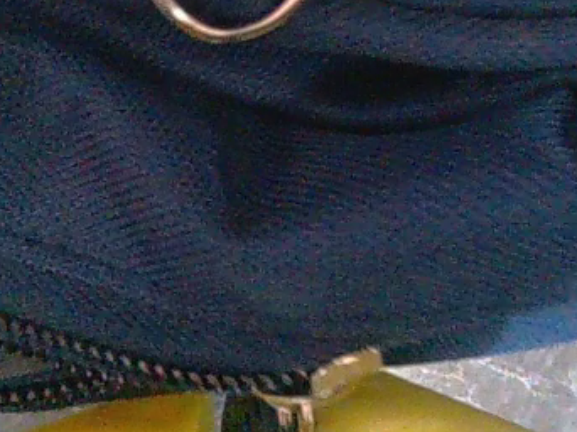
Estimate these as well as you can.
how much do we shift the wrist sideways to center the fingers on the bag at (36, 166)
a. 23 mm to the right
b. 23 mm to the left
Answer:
b. 23 mm to the left
